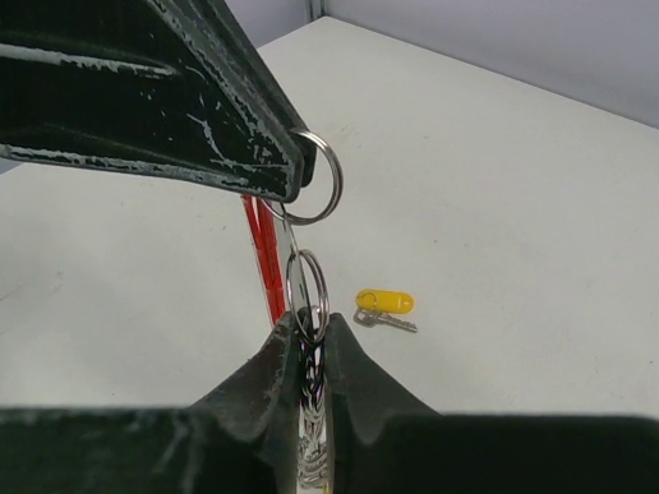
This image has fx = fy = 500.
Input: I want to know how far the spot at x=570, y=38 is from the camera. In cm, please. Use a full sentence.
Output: The distance between the lens and the spot at x=570, y=38 is 61.0 centimetres.
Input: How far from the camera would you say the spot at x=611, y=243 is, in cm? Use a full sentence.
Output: The spot at x=611, y=243 sits 45.4 centimetres from the camera.
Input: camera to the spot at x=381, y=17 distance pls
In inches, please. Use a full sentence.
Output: The range from the camera to the spot at x=381, y=17 is 31.6 inches.
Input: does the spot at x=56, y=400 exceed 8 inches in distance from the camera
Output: Yes.
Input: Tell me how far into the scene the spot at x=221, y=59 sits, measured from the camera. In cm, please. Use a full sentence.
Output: The spot at x=221, y=59 lies at roughly 10.4 centimetres from the camera.
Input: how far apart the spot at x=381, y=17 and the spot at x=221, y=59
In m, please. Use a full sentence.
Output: The vector from the spot at x=381, y=17 to the spot at x=221, y=59 has a length of 0.777 metres.
